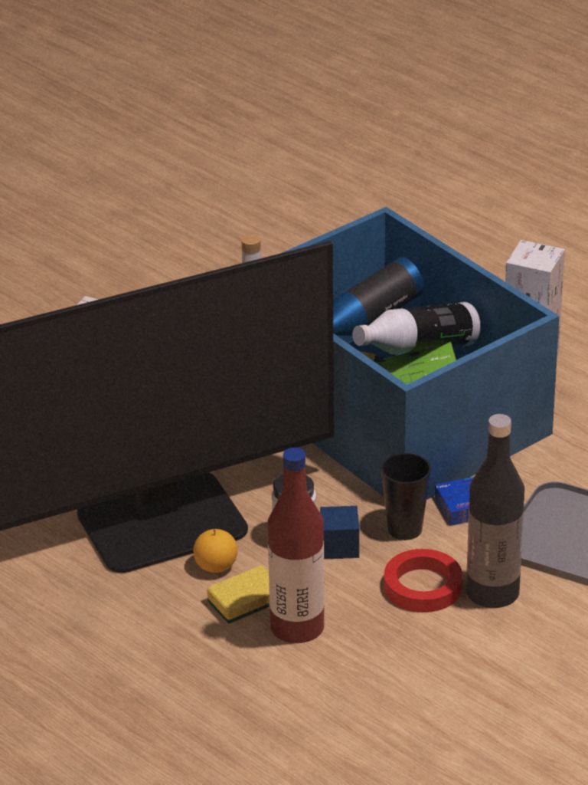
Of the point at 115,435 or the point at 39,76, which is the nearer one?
the point at 115,435

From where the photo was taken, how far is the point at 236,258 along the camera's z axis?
14.001ft

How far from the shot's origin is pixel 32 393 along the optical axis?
3458mm

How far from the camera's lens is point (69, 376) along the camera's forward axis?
11.380 ft

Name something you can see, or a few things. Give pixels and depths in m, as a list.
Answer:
- bottle [421,328]: 3.775 m

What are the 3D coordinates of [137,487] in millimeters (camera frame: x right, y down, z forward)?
(-227, 138, 3630)

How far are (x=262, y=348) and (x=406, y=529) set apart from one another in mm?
339

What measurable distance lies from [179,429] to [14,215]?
0.93 m

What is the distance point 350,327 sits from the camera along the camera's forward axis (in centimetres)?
383.2

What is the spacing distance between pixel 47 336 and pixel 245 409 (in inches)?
14.08

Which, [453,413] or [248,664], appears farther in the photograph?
[453,413]

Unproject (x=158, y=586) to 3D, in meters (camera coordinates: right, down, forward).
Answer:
(-0.194, 0.276, 3.578)

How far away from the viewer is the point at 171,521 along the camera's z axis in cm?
367.9

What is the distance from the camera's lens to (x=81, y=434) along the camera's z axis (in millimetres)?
3533

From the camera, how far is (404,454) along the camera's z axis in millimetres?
3634

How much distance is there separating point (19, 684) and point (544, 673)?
71.7 cm

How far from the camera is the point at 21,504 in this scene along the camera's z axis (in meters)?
3.56
